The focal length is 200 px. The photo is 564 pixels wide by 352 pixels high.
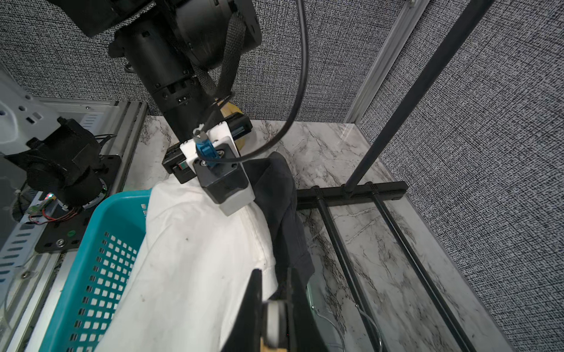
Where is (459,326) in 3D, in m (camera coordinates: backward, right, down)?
(-0.363, 0.342, 0.269)

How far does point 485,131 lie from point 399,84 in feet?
0.89

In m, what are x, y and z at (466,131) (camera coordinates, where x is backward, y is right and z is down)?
(-0.466, 0.456, -0.087)

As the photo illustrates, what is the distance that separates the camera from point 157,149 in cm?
50.0

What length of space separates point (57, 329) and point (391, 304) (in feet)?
1.60

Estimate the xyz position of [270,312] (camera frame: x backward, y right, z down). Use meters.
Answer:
(-0.072, -0.002, 0.048)

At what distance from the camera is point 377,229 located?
485mm

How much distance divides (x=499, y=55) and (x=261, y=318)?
2.128 ft

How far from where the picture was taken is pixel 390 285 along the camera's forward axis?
40.3 centimetres

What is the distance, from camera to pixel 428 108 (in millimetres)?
550

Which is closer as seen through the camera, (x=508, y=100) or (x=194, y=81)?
(x=194, y=81)

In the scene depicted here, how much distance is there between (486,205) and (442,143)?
6.41 inches

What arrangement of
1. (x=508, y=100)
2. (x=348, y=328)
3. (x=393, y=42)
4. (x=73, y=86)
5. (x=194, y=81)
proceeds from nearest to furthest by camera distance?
(x=194, y=81), (x=348, y=328), (x=508, y=100), (x=73, y=86), (x=393, y=42)

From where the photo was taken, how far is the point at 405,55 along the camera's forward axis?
0.61m

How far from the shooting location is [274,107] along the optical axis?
705 mm

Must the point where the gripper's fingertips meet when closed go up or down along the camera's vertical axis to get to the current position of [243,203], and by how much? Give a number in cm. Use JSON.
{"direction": "up", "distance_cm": 2.6}

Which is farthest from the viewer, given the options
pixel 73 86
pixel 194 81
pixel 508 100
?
pixel 73 86

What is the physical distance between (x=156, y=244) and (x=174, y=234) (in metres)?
0.02

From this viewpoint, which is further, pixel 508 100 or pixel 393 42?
pixel 393 42

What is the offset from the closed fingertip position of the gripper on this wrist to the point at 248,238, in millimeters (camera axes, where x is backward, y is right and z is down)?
(-121, -30, 18)

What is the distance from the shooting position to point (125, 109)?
564 millimetres

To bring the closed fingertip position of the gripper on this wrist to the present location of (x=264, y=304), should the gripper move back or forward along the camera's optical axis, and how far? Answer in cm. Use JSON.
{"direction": "back", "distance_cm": 2.1}

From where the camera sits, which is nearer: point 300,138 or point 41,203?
point 41,203

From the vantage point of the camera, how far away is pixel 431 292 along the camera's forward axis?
399 millimetres

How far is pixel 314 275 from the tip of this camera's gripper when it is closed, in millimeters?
330

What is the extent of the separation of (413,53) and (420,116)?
0.18 metres

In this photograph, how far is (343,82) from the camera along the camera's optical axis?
695 mm
